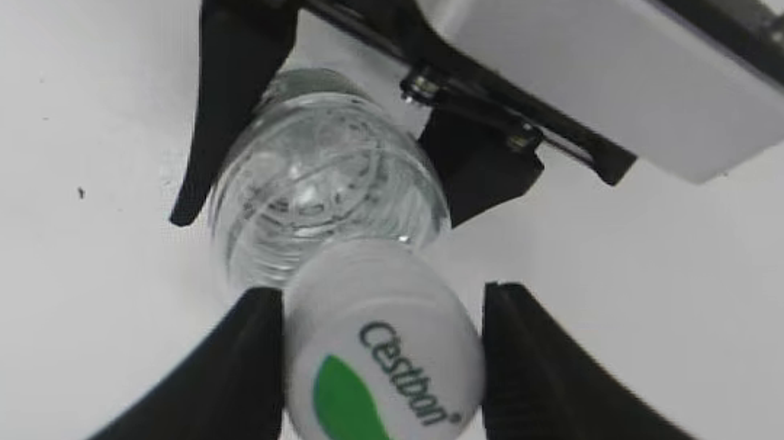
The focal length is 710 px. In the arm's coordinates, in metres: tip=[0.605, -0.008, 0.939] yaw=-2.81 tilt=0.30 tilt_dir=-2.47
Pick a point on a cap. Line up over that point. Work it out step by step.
Cap: at (381, 376)
Where the gripper would land: (388, 342)
Error right in the image: about -0.007 m
Error up in the image: about 0.004 m
Image right, in the arm's axes = (cos(yaw), sin(yaw)) = (cos(-2.81), sin(-2.81)) = (-0.946, -0.326)
Image up, in the arm's axes = (-sin(yaw), cos(yaw)) = (0.326, -0.946)
Move = error right * image right + error up * image up = -0.007 * (-0.946, -0.326) + 0.004 * (0.326, -0.946) = (0.008, -0.002) m
New position = tip + move = (0.605, -0.008) + (0.008, -0.002) = (0.613, -0.010) m
Distance to move = sqrt(0.008^2 + (-0.002)^2) = 0.008 m
Lined up before the move (within 0.02 m)? 0.008 < 0.02, so yes
